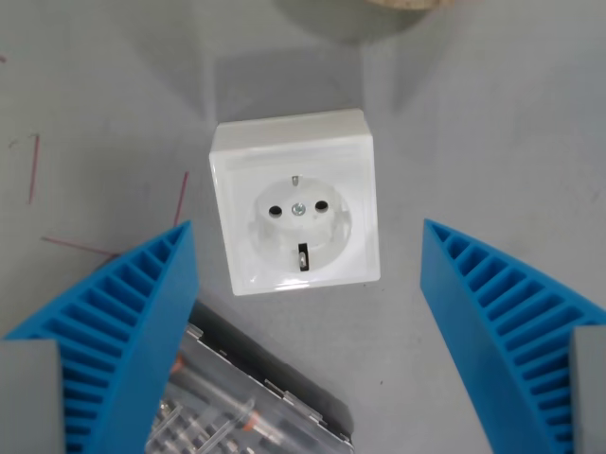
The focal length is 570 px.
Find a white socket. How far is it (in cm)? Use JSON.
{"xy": [294, 177], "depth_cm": 21.5}
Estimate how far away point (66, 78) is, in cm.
24.4
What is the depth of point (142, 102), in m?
0.25
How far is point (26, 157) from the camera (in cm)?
25.7
